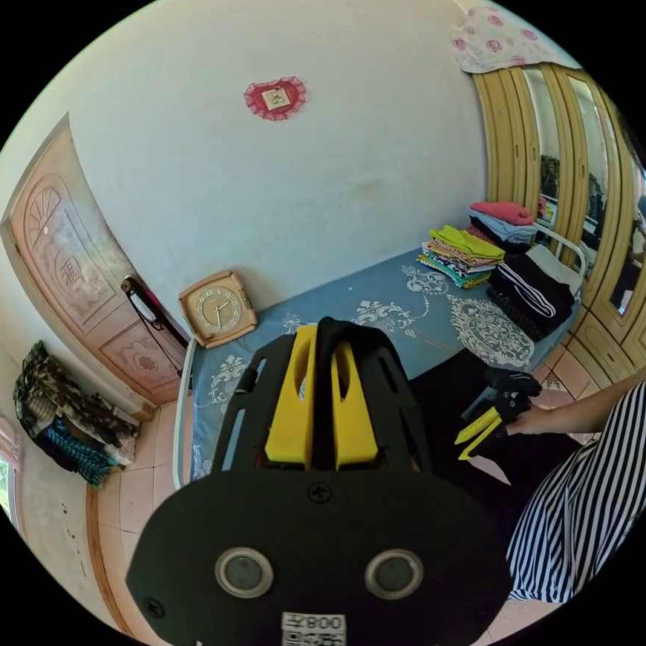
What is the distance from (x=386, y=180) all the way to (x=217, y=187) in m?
0.964

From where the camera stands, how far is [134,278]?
920 millimetres

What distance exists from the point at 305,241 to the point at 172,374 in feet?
4.991

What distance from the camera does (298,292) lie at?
1349mm

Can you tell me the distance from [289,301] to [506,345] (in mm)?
1218

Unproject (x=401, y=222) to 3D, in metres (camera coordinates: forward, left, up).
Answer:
(1.277, -0.530, 0.685)

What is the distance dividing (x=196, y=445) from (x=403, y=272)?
1.473 m

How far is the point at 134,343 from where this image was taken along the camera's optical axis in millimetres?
1218

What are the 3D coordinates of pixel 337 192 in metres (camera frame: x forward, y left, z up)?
(1.061, -0.084, 0.739)

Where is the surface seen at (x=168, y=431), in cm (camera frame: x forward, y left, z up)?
(145.1, 144.5, -99.2)

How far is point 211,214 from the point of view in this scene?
91.9 cm

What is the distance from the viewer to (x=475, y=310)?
0.893m

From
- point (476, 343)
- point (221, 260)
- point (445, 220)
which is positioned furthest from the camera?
point (445, 220)

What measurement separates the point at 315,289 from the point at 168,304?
3.119 ft

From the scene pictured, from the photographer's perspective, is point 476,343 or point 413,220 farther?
point 413,220

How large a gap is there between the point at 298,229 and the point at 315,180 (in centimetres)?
29.4

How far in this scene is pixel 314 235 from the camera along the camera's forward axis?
46.08 inches

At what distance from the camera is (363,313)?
1079 mm

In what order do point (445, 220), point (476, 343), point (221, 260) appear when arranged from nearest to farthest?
point (476, 343)
point (221, 260)
point (445, 220)

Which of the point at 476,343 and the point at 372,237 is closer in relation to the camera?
the point at 476,343

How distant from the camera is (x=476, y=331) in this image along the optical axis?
80.6 centimetres

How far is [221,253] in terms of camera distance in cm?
105.0
